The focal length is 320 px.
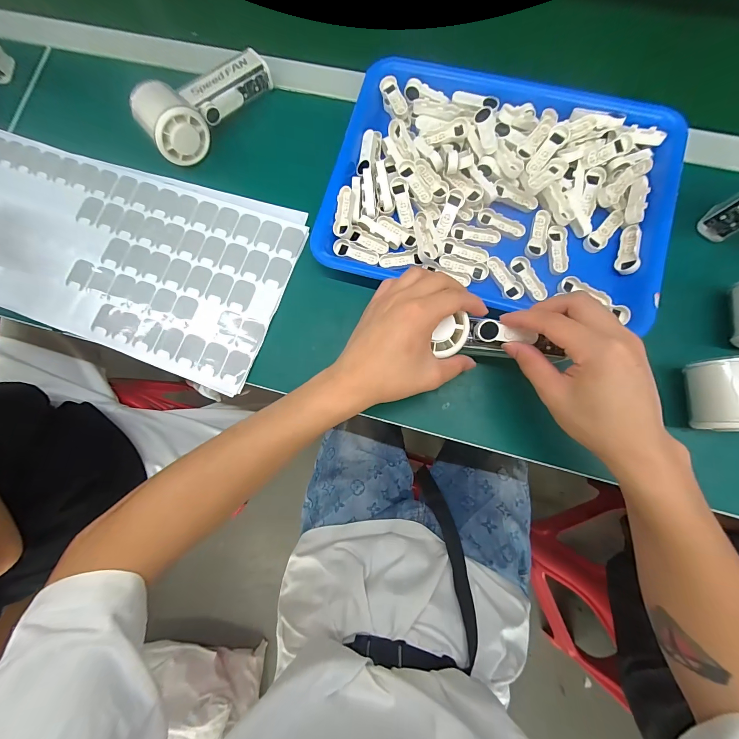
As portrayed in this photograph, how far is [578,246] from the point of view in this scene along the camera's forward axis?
332mm

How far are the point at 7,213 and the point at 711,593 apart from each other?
737 mm

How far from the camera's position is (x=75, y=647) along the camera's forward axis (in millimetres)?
181

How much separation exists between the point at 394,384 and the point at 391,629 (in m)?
0.31

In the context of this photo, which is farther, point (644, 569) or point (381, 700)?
point (381, 700)

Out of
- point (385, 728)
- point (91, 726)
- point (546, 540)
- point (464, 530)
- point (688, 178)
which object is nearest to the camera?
point (91, 726)

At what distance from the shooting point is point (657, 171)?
32.5cm

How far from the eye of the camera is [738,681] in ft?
0.68

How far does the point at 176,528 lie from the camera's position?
8.68 inches

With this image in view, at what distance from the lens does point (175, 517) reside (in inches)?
8.65

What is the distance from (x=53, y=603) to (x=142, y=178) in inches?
16.19

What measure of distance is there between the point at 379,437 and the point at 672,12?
2.326ft

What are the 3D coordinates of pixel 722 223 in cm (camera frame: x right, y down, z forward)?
(34.6, -14.3, 31.3)

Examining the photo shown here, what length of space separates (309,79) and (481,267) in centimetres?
31.6

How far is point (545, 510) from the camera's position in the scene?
2.951 ft

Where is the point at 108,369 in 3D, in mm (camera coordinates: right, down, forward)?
(-545, -1, 668)

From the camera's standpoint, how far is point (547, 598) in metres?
0.81

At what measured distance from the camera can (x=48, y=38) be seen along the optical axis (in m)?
0.41

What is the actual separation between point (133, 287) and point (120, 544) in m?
0.27

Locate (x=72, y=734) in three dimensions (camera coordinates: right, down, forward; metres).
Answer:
(-0.150, 0.184, 0.161)

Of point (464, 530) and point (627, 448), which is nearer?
point (627, 448)

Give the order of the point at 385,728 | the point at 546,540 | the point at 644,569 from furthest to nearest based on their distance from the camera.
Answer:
the point at 546,540 → the point at 385,728 → the point at 644,569

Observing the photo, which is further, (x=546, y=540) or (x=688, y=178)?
(x=546, y=540)
